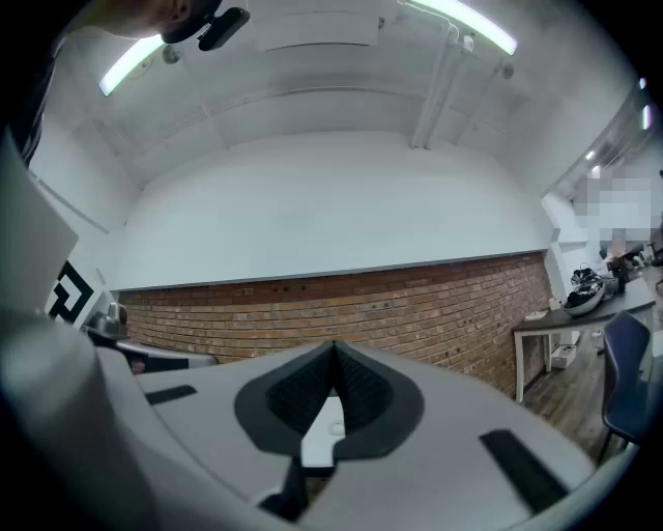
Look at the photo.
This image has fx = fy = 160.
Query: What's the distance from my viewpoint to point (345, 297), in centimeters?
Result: 101.8
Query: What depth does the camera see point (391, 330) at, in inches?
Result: 37.0
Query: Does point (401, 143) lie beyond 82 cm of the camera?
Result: Yes.
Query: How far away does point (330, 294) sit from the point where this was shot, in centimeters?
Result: 102.4
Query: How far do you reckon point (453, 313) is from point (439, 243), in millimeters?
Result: 527
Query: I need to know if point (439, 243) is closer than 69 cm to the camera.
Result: No.
